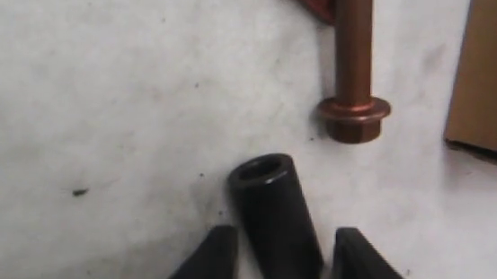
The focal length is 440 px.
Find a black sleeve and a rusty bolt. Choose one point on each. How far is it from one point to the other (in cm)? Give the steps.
Black sleeve: at (276, 222), depth ≈ 10.9 cm
Rusty bolt: at (354, 40), depth ≈ 11.2 cm
Difference across the image ≈ 5.0 cm
Depth difference = 11.2 - 10.9 = 0.3 cm
Distance = √(difference across the image² + depth difference²) = √(5.0² + 0.3²) = 5.0 cm
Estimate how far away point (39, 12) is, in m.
0.091
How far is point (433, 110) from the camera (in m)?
0.146
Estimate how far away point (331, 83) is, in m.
0.126
